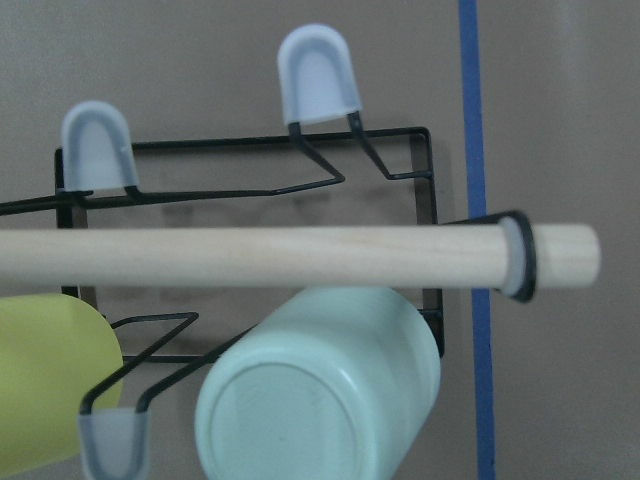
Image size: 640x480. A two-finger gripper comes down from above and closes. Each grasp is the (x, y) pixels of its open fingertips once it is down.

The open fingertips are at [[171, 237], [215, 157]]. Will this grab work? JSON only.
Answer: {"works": true}

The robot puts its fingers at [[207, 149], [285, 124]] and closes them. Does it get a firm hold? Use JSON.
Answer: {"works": false, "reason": "misses"}

